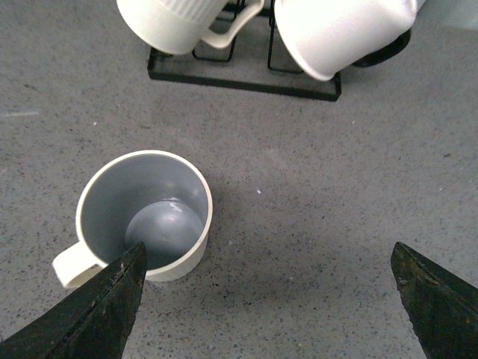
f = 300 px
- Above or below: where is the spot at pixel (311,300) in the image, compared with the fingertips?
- below
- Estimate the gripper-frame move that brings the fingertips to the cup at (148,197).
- 89 millimeters left; 74 millimeters down; 145 millimeters forward
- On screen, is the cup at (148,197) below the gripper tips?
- no
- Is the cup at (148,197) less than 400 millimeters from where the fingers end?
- yes
